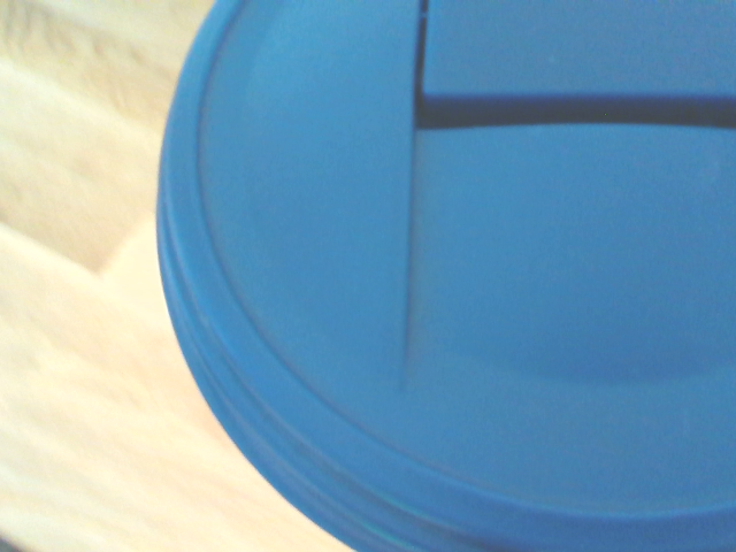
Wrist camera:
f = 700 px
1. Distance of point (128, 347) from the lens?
417 mm.
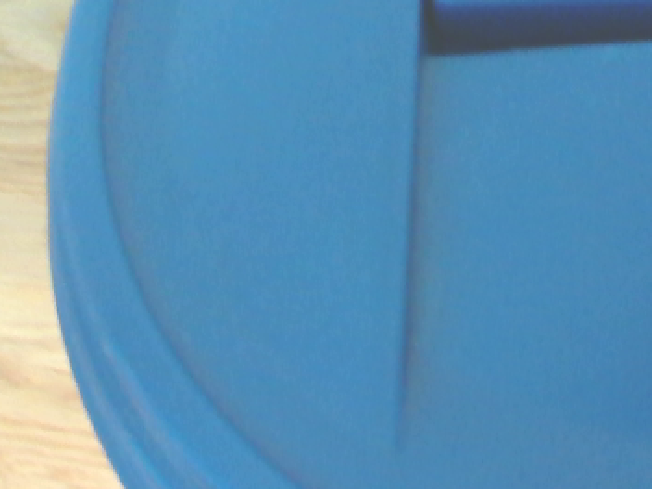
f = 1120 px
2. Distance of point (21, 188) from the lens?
367 mm.
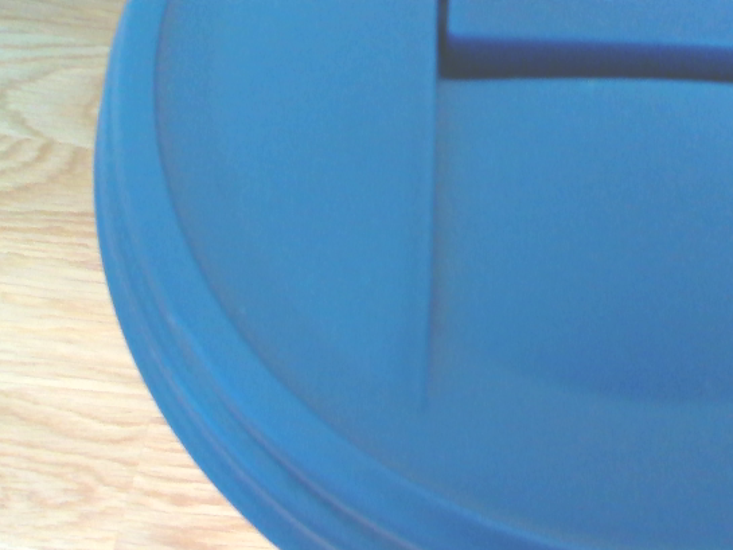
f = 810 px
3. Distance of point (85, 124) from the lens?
333 mm.
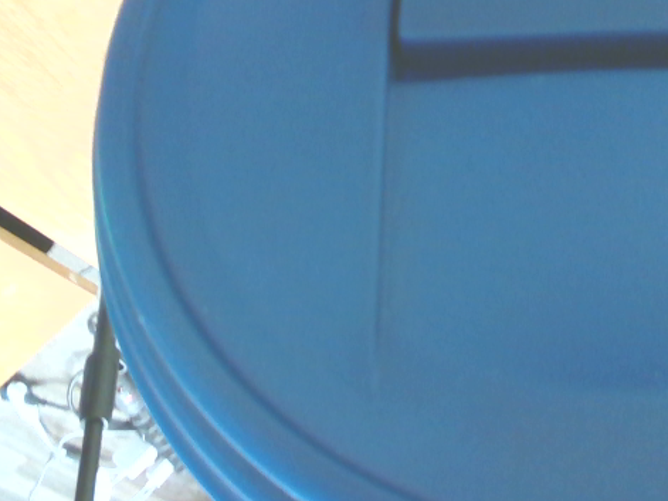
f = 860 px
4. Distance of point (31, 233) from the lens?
635 mm.
